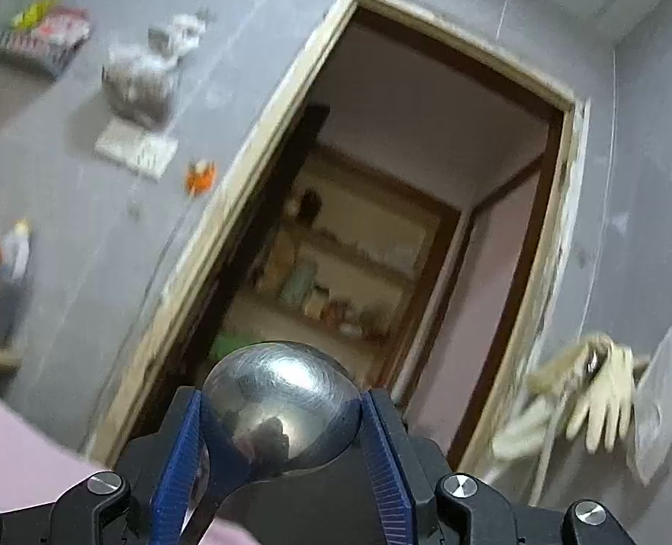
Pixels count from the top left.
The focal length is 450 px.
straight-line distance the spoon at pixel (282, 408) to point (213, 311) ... 1.630 meters.
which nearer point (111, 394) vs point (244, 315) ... Point (111, 394).
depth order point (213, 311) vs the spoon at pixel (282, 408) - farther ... Point (213, 311).
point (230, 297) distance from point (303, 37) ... 1.138 meters.
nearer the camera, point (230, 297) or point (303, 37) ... Point (303, 37).
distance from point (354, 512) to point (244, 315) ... 1.225 meters.
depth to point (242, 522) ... 1.077 meters.
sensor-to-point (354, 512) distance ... 1.142 meters.
